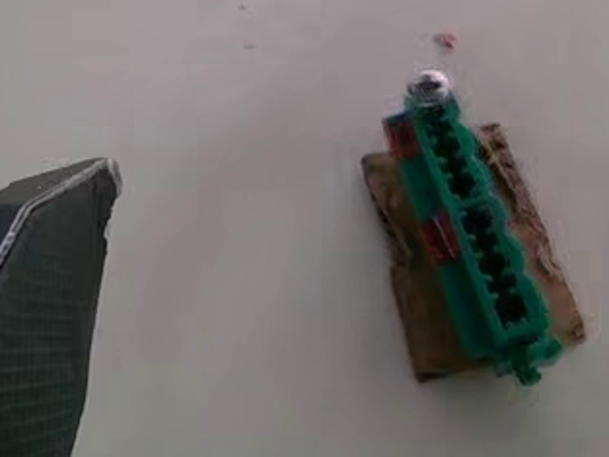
<question>How far is the small green connector at pixel 471,246 to point 395,255, in centimetres?</question>
<answer>2.1 centimeters</answer>
<question>Which one is deeper in the image, point 392,382 or point 485,86?
1) point 485,86 2) point 392,382</question>
<answer>1) point 485,86</answer>
<question>Depth to the small green connector at pixel 471,246, please.
1) 12.0 centimeters 2) 21.8 centimeters</question>
<answer>1) 12.0 centimeters</answer>
<question>I want to know how far point 78,187 is from the camera.
1) 8.9 centimeters 2) 18.7 centimeters</question>
<answer>1) 8.9 centimeters</answer>
<question>What's the depth to point 347,304?
1) 7.1 centimeters 2) 3.7 centimeters 3) 1.9 centimeters 4) 13.6 centimeters</question>
<answer>4) 13.6 centimeters</answer>
<question>Does point 395,255 fall at a range of less than 30 centimeters from the camera?
1) Yes 2) No</question>
<answer>1) Yes</answer>
<question>Give me the range from the camera to point 399,175.
1) 1.8 centimeters 2) 13.7 centimeters 3) 3.5 centimeters 4) 7.0 centimeters</question>
<answer>2) 13.7 centimeters</answer>
<question>What depth would a depth sensor at the camera report for point 442,150?
1) 20.8 centimeters 2) 12.9 centimeters</question>
<answer>2) 12.9 centimeters</answer>
